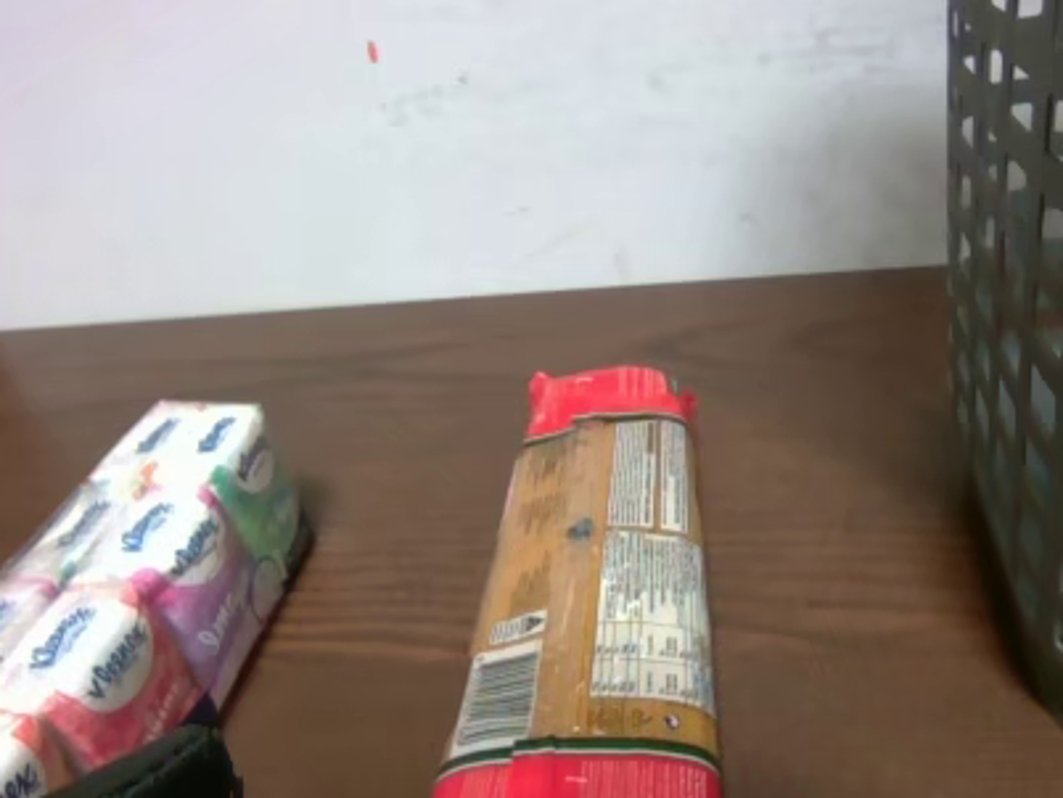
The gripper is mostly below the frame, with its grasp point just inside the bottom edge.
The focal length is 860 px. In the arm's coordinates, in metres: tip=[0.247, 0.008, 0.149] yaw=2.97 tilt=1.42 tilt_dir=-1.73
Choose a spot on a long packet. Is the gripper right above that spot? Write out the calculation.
Long packet: at (88, 648)
Spot straight below the gripper: below the image
Error right in the image ≈ -0.179 m
Error up in the image ≈ 0.125 m
Image right, in the arm's axes = (cos(yaw), sin(yaw)) = (cos(2.97), sin(2.97)) = (-0.985, 0.171)
Image up, in the arm's axes = (-sin(yaw), cos(yaw)) = (-0.171, -0.985)
Move = error right × image right + error up × image up = -0.179 × (-0.985, 0.171) + 0.125 × (-0.171, -0.985) = (0.155, -0.154) m
Goal = tip + move = (0.247, 0.008) + (0.155, -0.154) = (0.402, -0.146) m
Distance to move = √(0.155² + (-0.154)²) = 0.218 m
Lined up (within 0.02 m)? 0.218 ≥ 0.02, so no
